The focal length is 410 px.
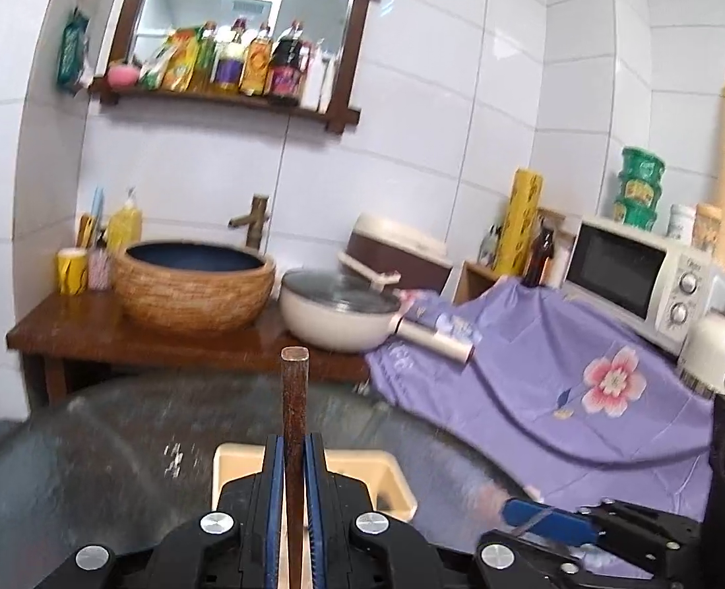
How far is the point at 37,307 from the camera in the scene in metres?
0.735

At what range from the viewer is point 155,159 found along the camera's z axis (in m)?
1.008

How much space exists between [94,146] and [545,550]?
1.278 meters

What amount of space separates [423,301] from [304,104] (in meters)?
0.623

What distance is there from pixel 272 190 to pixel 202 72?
1.353 feet

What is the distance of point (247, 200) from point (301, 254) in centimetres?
23.6

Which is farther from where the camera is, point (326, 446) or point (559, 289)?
point (559, 289)

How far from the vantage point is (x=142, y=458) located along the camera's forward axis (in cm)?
42.5

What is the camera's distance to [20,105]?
1.713ft

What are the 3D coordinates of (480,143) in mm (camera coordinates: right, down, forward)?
(429, -535, 1327)

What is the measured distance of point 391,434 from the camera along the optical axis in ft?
2.096

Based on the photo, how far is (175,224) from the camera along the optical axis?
3.553ft

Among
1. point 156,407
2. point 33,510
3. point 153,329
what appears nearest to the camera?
point 33,510

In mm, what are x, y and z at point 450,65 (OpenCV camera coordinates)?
(328, -782, 1208)

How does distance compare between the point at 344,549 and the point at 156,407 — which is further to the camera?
the point at 156,407

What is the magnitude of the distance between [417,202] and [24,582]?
1346 millimetres

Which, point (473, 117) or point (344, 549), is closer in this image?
point (344, 549)

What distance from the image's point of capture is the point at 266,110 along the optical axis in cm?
104.7

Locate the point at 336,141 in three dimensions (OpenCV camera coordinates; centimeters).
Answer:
(-6.5, -46.7, 117.3)

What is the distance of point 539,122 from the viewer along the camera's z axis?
1.355m

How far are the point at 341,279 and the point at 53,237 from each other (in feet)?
2.499

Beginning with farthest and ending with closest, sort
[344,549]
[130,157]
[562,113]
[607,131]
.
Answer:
[562,113] → [607,131] → [130,157] → [344,549]

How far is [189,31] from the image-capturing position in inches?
34.05
